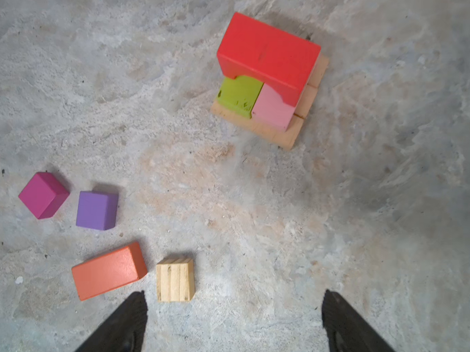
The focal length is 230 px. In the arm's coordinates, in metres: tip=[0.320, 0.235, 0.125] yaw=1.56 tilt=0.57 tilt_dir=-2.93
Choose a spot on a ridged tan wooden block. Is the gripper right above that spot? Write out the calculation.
Ridged tan wooden block: pixel (175, 270)
Where the gripper would land: (248, 246)
Gap right in the image ≈ -0.062 m
Gap up in the image ≈ -0.018 m
Image right, in the arm's axes = (cos(yaw), sin(yaw)) = (cos(1.56), sin(1.56)) = (0.011, 1.000)
Image up, in the arm's axes = (-sin(yaw), cos(yaw)) = (-1.000, 0.011)
Move = gap right × image right + gap up × image up = -0.062 × (0.011, 1.000) + (-0.018) × (-1.000, 0.011) = (0.017, -0.062) m
Target = tip + move = (0.320, 0.235) + (0.017, -0.062) = (0.337, 0.173) m
Length of the move = √(0.017² + (-0.062)²) = 0.064 m
Lined up (within 0.02 m)? 0.064 ≥ 0.02, so no
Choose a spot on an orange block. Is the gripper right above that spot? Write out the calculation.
Orange block: pixel (118, 268)
Where the gripper would land: (248, 246)
Gap right in the image ≈ -0.114 m
Gap up in the image ≈ -0.018 m
Image right, in the arm's axes = (cos(yaw), sin(yaw)) = (cos(1.56), sin(1.56)) = (0.011, 1.000)
Image up, in the arm's axes = (-sin(yaw), cos(yaw)) = (-1.000, 0.011)
Move = gap right × image right + gap up × image up = -0.114 × (0.011, 1.000) + (-0.018) × (-1.000, 0.011) = (0.017, -0.114) m
Target = tip + move = (0.320, 0.235) + (0.017, -0.114) = (0.337, 0.121) m
Length of the move = √(0.017² + (-0.114)²) = 0.115 m
Lined up (within 0.02 m)? 0.115 ≥ 0.02, so no
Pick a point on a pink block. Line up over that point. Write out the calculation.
Pink block: pixel (43, 194)
Where the gripper would land: (248, 246)
Gap right in the image ≈ -0.189 m
Gap up in the image ≈ 0.044 m
Image right, in the arm's axes = (cos(yaw), sin(yaw)) = (cos(1.56), sin(1.56)) = (0.011, 1.000)
Image up, in the arm's axes = (-sin(yaw), cos(yaw)) = (-1.000, 0.011)
Move = gap right × image right + gap up × image up = -0.189 × (0.011, 1.000) + 0.044 × (-1.000, 0.011) = (-0.046, -0.189) m
Target = tip + move = (0.320, 0.235) + (-0.046, -0.189) = (0.274, 0.046) m
Length of the move = √((-0.046)² + (-0.189)²) = 0.195 m
Already lined up (within 0.02 m)? 0.195 ≥ 0.02, so no
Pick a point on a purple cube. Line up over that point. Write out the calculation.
Purple cube: pixel (97, 204)
Where the gripper would land: (248, 246)
Gap right in the image ≈ -0.133 m
Gap up in the image ≈ 0.035 m
Image right, in the arm's axes = (cos(yaw), sin(yaw)) = (cos(1.56), sin(1.56)) = (0.011, 1.000)
Image up, in the arm's axes = (-sin(yaw), cos(yaw)) = (-1.000, 0.011)
Move = gap right × image right + gap up × image up = -0.133 × (0.011, 1.000) + 0.035 × (-1.000, 0.011) = (-0.036, -0.133) m
Target = tip + move = (0.320, 0.235) + (-0.036, -0.133) = (0.284, 0.102) m
Length of the move = √((-0.036)² + (-0.133)²) = 0.138 m
Already lined up (within 0.02 m)? 0.138 ≥ 0.02, so no
